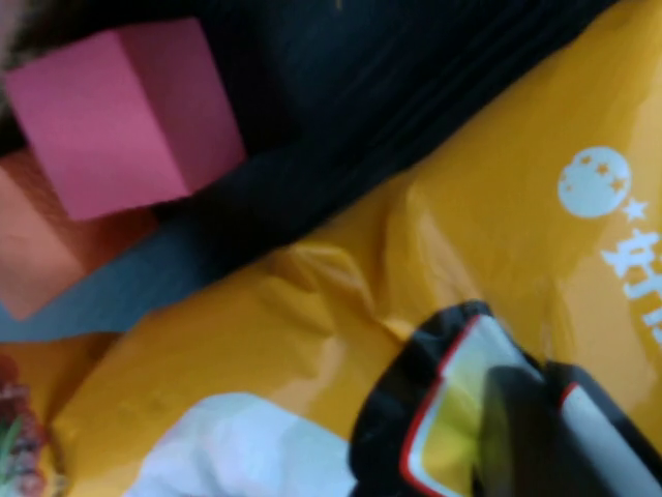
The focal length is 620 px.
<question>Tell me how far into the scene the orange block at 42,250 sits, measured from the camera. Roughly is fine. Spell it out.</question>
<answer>seventeen centimetres</answer>
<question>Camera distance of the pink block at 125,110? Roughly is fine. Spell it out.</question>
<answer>fourteen centimetres</answer>
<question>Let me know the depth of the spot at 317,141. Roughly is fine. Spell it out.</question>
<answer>seventeen centimetres</answer>
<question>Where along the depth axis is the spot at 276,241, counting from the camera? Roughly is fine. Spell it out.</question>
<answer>nineteen centimetres</answer>
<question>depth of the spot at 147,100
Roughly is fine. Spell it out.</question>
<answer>fourteen centimetres</answer>
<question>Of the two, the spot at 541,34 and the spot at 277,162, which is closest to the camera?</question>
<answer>the spot at 541,34</answer>
